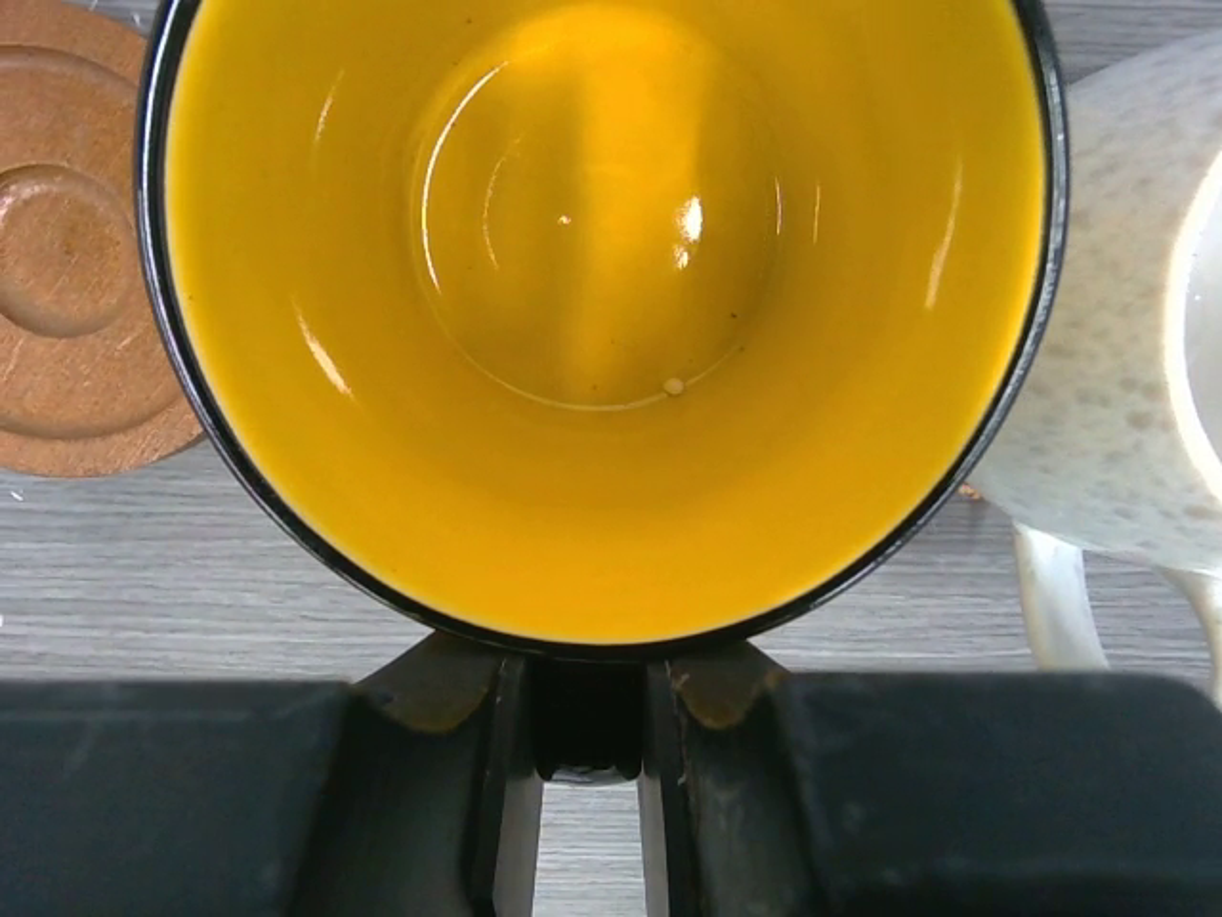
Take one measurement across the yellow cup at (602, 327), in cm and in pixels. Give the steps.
Actual size ~ 8.7 cm
Edge pixels: (163, 327), (1039, 327)
Size in the image = 1039 - 163 = 876 px
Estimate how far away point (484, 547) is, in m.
0.096
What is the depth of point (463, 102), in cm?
13.2
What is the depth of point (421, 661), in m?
0.087
